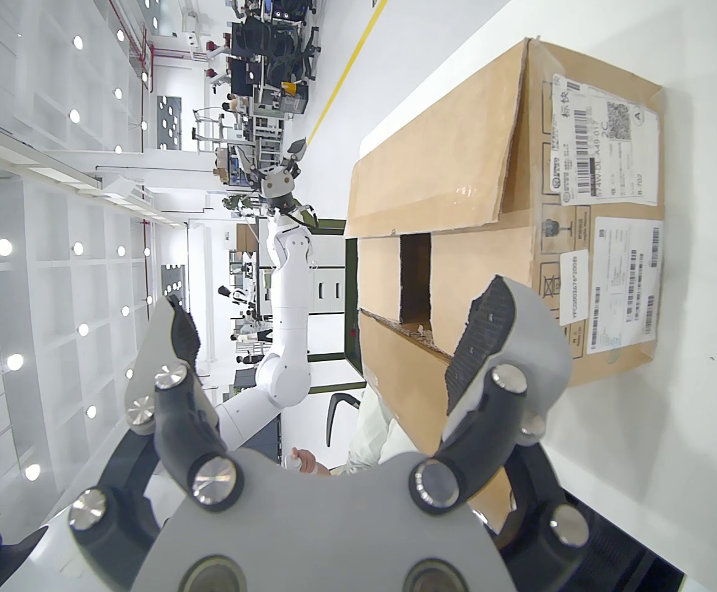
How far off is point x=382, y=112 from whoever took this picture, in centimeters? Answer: The camera is 200.9 centimeters from point x=382, y=112.
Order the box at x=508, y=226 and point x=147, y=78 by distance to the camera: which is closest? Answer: The nearer one is the box at x=508, y=226.
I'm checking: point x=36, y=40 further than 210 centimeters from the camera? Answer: Yes.
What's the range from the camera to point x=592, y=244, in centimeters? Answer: Roughly 20.8 centimeters from the viewpoint.
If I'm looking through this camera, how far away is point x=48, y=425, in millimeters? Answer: About 3618 millimeters.
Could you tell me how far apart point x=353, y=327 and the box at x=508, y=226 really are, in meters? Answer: I'd say 1.296 meters.
